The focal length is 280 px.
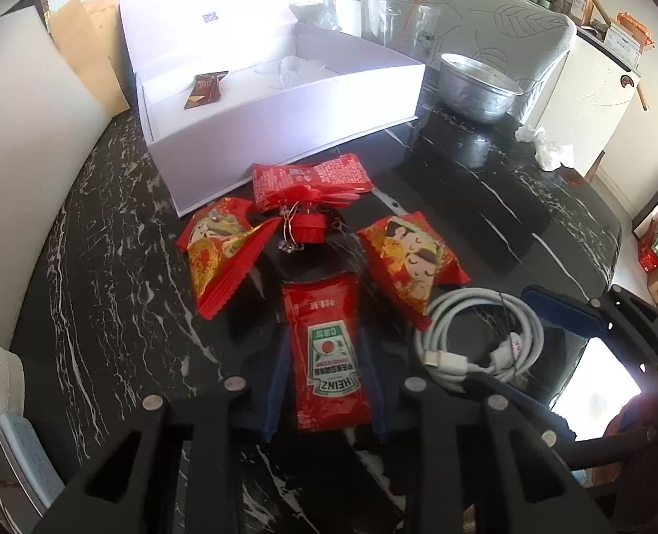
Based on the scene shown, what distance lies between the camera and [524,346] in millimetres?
116

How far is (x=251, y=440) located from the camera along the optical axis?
0.065 m

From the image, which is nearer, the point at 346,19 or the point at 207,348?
the point at 207,348

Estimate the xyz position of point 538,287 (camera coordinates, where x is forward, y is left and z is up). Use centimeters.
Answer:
(12.6, -12.0, -1.3)

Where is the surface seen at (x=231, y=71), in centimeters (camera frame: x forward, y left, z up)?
(27.9, 12.6, 25.4)

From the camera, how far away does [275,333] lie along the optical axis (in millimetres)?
113

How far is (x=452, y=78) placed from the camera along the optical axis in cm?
20.5

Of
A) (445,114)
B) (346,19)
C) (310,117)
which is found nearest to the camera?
(310,117)

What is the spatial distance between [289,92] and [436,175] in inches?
4.77

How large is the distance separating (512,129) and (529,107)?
196 millimetres

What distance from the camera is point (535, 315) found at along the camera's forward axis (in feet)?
0.402

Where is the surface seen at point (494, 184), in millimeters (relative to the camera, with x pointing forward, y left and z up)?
(190, -135, 66)

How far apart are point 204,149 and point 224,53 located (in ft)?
0.772

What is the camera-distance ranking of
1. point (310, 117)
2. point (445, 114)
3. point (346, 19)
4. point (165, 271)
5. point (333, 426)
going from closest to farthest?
point (333, 426), point (165, 271), point (310, 117), point (445, 114), point (346, 19)

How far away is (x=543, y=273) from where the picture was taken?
0.151 meters

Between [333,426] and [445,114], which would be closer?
[333,426]

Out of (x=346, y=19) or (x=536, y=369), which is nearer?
(x=536, y=369)

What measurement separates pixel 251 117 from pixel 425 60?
215 mm

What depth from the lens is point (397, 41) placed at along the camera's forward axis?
22.7cm

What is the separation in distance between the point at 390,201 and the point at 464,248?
5.7 cm

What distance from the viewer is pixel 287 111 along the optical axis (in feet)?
0.503

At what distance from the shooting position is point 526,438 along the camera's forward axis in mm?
48

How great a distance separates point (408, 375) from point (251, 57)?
387 millimetres
